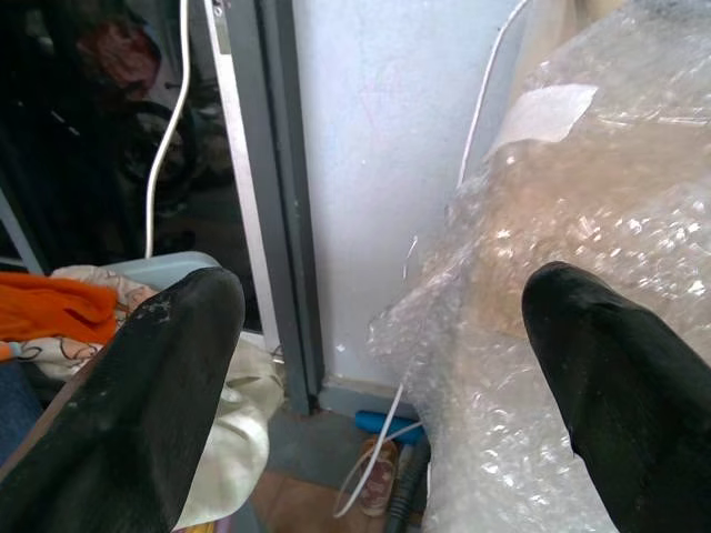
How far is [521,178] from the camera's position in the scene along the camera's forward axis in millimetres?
151

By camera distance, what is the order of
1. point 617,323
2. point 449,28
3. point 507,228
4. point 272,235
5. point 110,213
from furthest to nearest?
1. point 110,213
2. point 272,235
3. point 449,28
4. point 507,228
5. point 617,323

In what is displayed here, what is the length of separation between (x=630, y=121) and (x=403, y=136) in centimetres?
56.7

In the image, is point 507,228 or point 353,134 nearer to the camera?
point 507,228

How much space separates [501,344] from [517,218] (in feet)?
0.144

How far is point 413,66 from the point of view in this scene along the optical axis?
0.630 m

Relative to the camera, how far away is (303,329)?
85.9cm

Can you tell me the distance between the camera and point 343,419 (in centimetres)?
99.8

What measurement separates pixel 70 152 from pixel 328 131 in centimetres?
59.4

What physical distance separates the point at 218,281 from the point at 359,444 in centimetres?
94.8

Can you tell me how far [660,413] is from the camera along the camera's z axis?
0.198 feet

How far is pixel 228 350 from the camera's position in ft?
0.311

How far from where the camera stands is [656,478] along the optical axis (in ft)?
0.203

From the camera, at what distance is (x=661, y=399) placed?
6.0cm

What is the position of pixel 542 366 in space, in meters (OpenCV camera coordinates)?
(0.039, 0.022, 0.096)

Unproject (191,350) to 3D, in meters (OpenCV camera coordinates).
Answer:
(-0.027, 0.014, 0.073)

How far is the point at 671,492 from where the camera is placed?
0.195 feet

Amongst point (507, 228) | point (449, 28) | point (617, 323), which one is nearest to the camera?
point (617, 323)

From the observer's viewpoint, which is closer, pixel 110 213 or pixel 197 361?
pixel 197 361

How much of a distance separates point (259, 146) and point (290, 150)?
0.048 metres

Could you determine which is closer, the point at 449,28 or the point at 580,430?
the point at 580,430

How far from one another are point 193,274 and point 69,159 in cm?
105.3

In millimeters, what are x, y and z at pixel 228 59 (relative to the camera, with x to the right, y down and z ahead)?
(-194, -305, 667)
